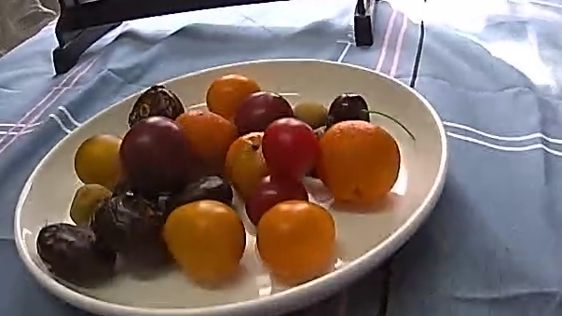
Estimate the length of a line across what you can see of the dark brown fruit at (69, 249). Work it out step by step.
True span ≈ 4.1 cm
Edge pixels: (46, 226), (101, 281)
Span in the image = √((101 - 46)² + (281 - 226)²) = 78 px
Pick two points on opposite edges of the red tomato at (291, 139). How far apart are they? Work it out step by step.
True span ≈ 3.2 cm
Edge pixels: (291, 117), (291, 178)
Span in the image = 178 - 117 = 61 px
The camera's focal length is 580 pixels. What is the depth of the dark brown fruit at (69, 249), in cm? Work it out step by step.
Depth = focal length × true span / span in the image = 580 × 4.1 / 78 = 30.5 cm
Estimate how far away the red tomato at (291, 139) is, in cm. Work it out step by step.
Depth = focal length × true span / span in the image = 580 × 3.2 / 61 = 30.4 cm
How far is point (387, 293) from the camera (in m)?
0.261
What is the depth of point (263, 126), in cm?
34.8
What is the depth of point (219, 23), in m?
0.619
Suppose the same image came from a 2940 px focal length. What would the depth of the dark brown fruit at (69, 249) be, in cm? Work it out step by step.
Depth = focal length × true span / span in the image = 2940 × 4.1 / 78 = 154.5 cm
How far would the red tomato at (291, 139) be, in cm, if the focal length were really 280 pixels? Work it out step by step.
Depth = focal length × true span / span in the image = 280 × 3.2 / 61 = 14.7 cm
